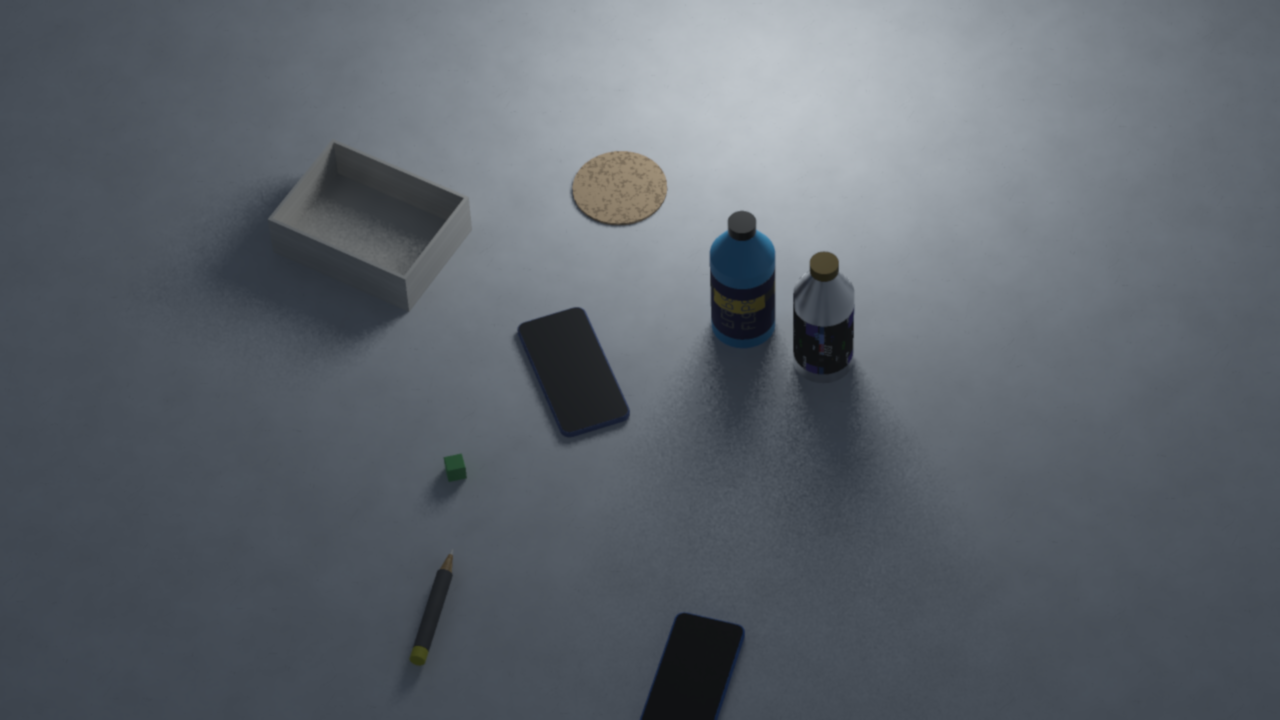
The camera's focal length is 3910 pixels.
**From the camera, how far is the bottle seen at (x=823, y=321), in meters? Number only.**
4.02

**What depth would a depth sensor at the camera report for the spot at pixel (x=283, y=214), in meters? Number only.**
4.21

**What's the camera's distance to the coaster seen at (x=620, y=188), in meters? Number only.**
4.26

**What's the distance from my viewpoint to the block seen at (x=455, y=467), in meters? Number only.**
4.02

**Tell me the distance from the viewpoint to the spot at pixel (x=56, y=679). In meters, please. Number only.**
3.90

